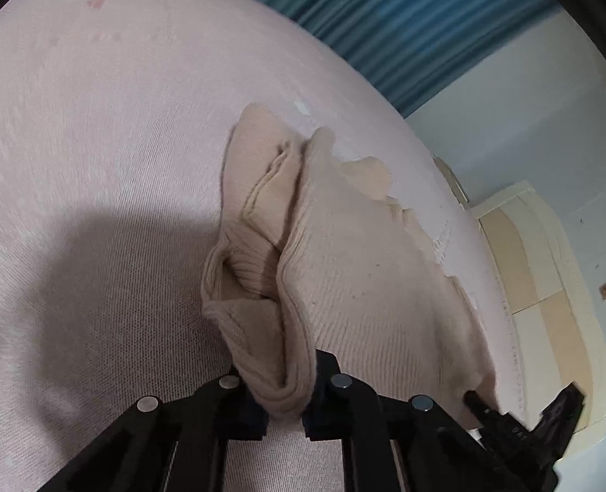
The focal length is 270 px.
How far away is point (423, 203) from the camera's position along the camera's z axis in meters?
0.51

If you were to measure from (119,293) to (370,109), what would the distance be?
724 mm

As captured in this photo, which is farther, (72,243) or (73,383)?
(72,243)

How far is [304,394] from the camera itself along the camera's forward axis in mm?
69

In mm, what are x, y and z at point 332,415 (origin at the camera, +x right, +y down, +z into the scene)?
(9, 48, 64)

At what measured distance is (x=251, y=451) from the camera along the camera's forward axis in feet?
0.29

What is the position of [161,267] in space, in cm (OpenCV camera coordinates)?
(-6.3, 0.9, 10.8)

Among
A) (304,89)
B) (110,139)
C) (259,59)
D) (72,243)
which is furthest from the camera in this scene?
(304,89)

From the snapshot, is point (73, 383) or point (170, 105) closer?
point (73, 383)

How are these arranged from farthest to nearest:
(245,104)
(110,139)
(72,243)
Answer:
(245,104), (110,139), (72,243)

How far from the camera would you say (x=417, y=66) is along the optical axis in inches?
58.51

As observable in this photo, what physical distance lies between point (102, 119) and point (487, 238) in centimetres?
192.6

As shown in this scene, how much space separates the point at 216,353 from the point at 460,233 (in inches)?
33.92

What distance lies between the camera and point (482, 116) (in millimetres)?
1638

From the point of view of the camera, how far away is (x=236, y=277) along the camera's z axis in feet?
0.42

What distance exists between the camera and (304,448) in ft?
0.34

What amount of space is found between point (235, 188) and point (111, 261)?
9.1cm

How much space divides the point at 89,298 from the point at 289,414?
0.283 feet

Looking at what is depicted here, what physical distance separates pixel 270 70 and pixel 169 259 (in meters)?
0.34

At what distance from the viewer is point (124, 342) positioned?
81mm

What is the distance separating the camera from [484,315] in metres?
0.57

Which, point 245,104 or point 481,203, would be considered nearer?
point 245,104

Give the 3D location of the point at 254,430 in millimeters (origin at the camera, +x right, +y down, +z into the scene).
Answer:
(-12, 50, 59)
